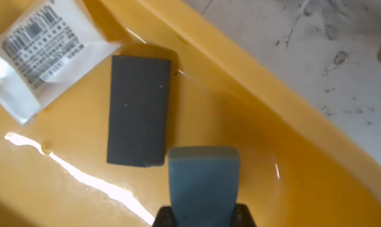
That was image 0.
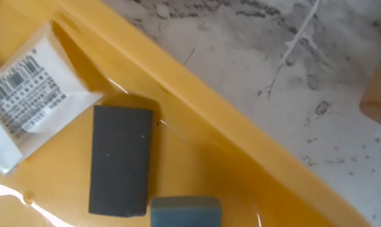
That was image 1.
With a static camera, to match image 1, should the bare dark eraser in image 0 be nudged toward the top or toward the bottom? toward the bottom
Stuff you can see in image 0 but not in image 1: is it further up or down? down
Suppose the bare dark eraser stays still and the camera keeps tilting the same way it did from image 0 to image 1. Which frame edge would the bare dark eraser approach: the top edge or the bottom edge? the bottom edge
